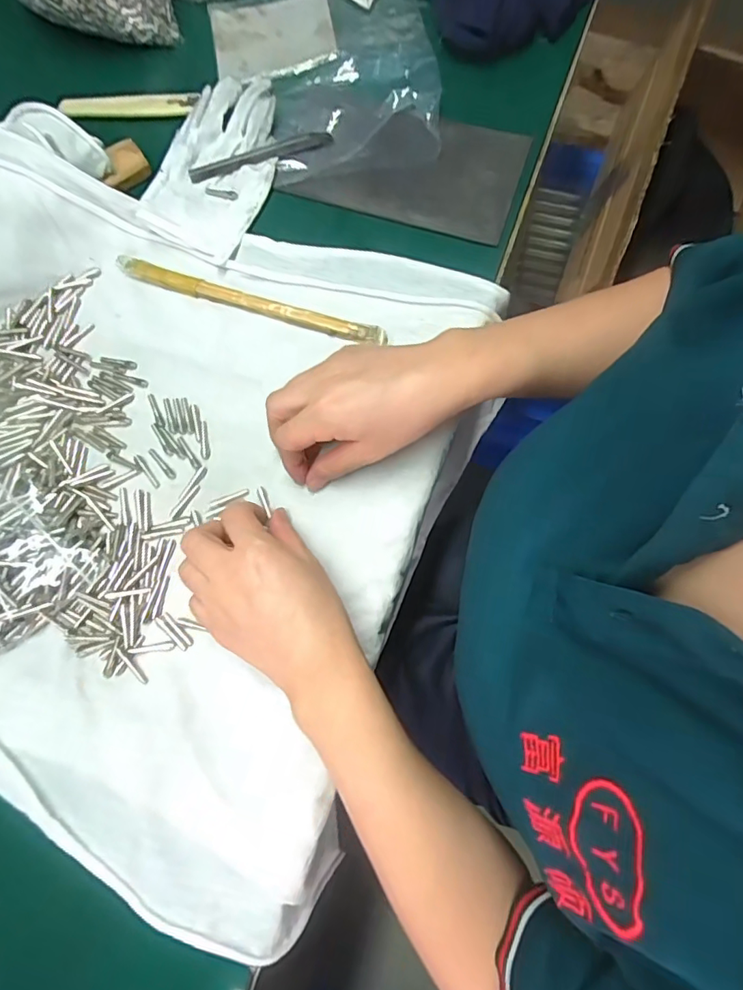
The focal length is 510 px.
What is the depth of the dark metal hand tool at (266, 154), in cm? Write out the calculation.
Edge pixels: (189, 175), (332, 136)
True size across the line of sight ≈ 12.6 cm
Apparent size = √((332 - 189)² + (175 - 136)²) = 148 px
Depth = focal length × true size / apparent size = 510 × 12.6 / 148 = 43.4 cm
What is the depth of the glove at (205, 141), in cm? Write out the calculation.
Edge pixels: (267, 78), (175, 238)
True size across the line of sight ≈ 15.5 cm
Apparent size = √((267 - 175)² + (238 - 78)²) = 185 px
Depth = focal length × true size / apparent size = 510 × 15.5 / 185 = 42.7 cm
